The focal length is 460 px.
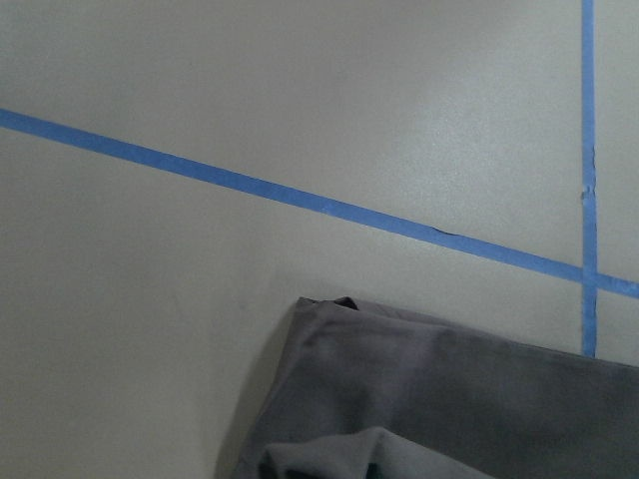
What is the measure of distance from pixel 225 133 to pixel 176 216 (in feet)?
0.189

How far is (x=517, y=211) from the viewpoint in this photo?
0.951ft

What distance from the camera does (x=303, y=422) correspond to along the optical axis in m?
0.228

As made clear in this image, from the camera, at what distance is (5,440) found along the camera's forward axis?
204 mm

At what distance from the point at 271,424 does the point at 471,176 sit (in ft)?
0.616

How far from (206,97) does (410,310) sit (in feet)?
0.561

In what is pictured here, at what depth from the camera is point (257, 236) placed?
254 mm

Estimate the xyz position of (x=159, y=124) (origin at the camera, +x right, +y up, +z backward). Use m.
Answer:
(-0.091, 0.067, -0.263)

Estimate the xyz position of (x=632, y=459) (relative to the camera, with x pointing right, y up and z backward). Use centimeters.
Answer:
(17.2, -12.0, -25.4)

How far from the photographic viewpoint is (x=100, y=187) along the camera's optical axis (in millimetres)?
246

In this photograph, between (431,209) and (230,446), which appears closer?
(230,446)

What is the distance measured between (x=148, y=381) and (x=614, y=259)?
283 millimetres

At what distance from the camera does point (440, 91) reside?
306mm

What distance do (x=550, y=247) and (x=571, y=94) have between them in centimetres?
12.1

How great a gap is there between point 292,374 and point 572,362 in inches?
6.32

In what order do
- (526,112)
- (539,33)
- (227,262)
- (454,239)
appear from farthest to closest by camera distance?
(539,33)
(526,112)
(454,239)
(227,262)

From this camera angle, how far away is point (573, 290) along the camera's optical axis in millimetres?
280

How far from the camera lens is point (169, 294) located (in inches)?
9.31

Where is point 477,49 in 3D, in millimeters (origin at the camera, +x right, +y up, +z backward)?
(110, 135, -323)

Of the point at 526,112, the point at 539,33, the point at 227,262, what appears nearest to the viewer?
the point at 227,262

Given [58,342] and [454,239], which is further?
[454,239]

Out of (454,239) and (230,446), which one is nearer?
(230,446)

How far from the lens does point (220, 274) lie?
0.801 ft
